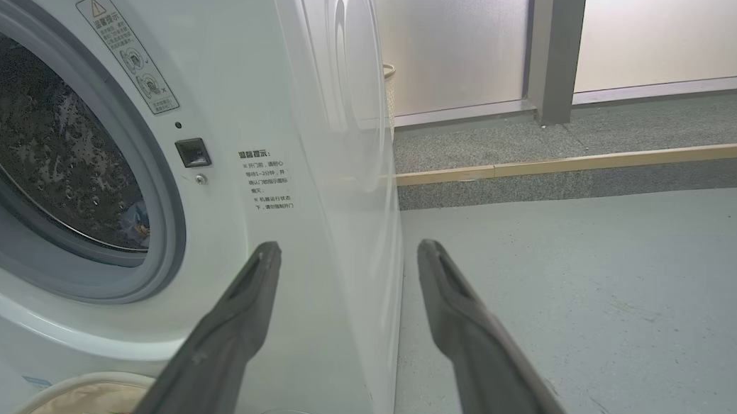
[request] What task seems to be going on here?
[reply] Doing laundry
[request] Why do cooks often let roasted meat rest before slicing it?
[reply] Resting helps the meat keep more of its juices when it is cut.
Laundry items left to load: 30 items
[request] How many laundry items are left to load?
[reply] 30 items
[request] What is the depth value of the wooden strip located at (x=606, y=160)?
[reply] 35.2 in or so.
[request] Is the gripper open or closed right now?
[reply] Open
[request] What's the front-to-back distance from point (x=130, y=280) to point (x=455, y=45), relative to the camera?
[reply] About 26.6 in further away.
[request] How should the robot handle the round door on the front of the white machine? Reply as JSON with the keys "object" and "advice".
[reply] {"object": "round machine door", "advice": "Check that the machine has stopped, then move the door gently along its hinge without forcing it."}
[request] Point (x=85, y=289) or point (x=481, y=400), which one's closer?
[reply] Point (x=481, y=400) is nearer.
